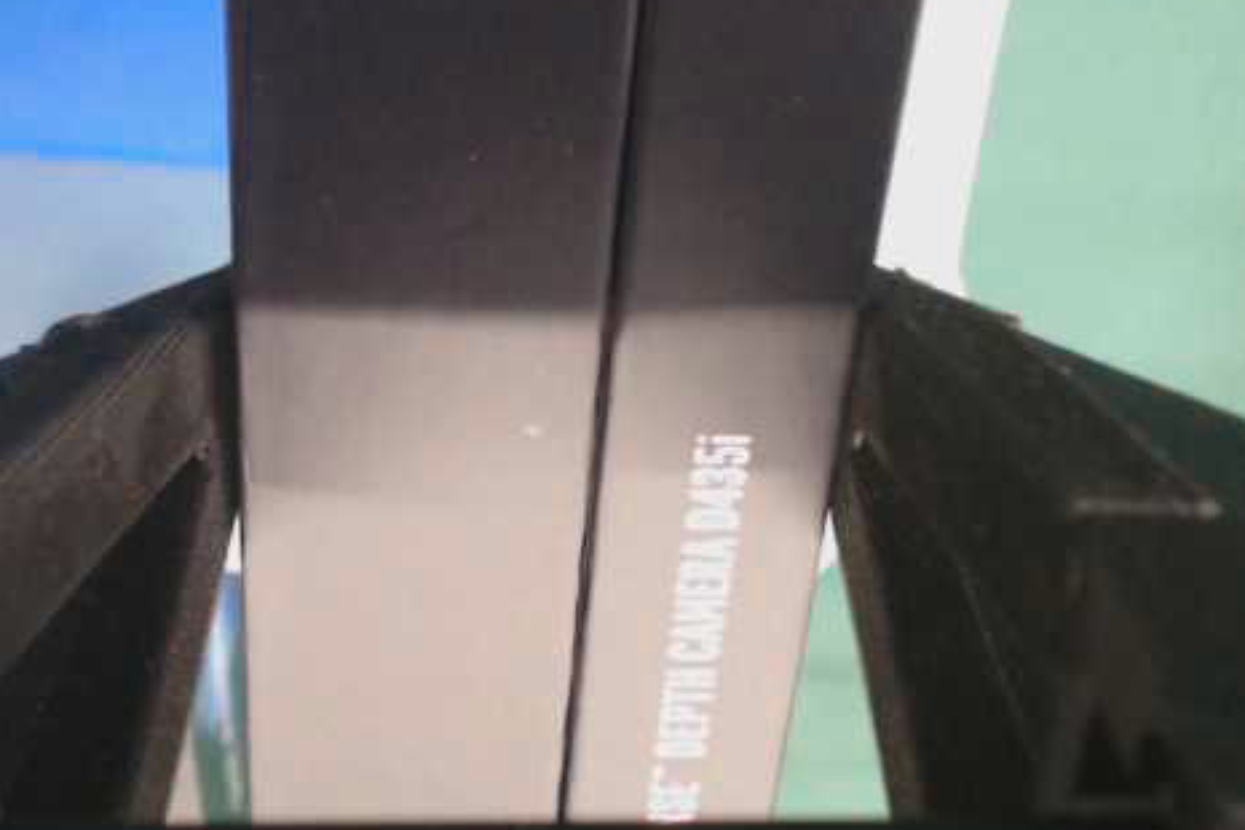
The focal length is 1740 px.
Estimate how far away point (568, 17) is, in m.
0.11
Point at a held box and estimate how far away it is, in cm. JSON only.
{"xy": [579, 255], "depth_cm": 12.2}
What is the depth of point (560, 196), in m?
0.12
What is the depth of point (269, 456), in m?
0.13
